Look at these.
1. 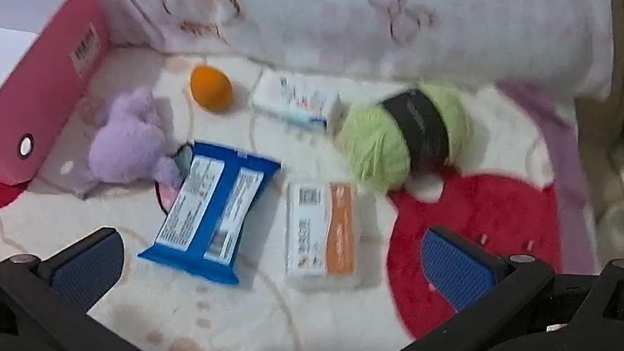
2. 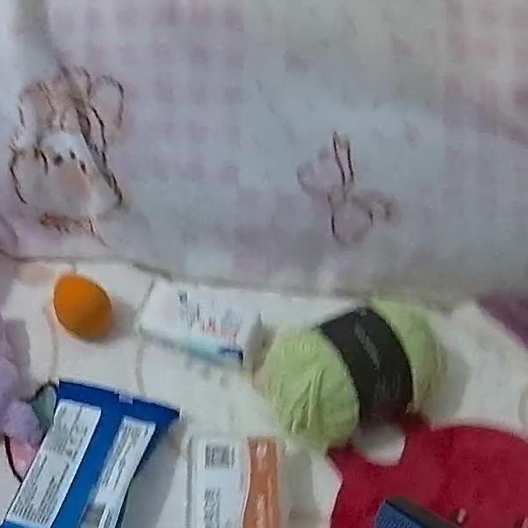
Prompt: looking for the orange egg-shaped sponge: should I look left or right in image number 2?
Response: Left

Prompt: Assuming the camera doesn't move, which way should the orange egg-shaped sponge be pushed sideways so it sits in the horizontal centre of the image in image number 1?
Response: Right

